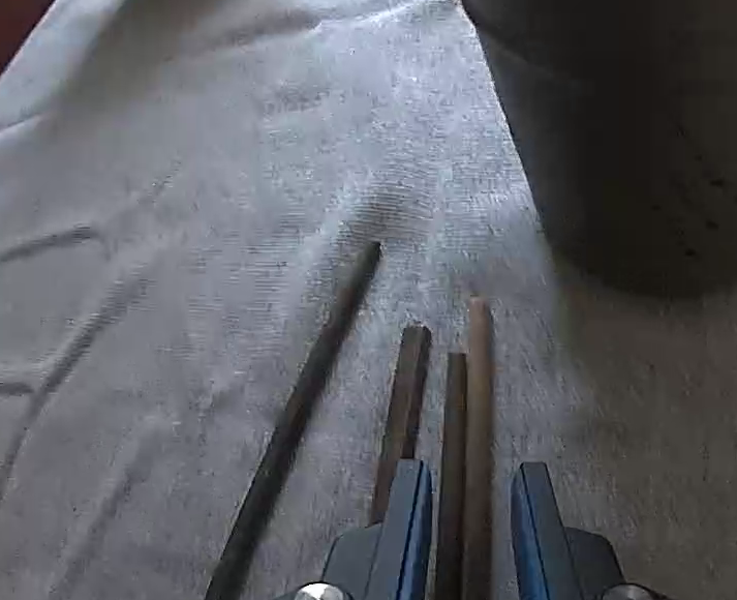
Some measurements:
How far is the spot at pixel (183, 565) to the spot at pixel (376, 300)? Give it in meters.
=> 0.09
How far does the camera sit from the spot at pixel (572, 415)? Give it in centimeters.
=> 14
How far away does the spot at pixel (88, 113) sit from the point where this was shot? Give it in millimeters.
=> 320
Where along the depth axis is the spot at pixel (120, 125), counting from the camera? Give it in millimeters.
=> 293
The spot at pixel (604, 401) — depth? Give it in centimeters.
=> 14
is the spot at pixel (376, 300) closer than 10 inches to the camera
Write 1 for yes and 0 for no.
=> 1
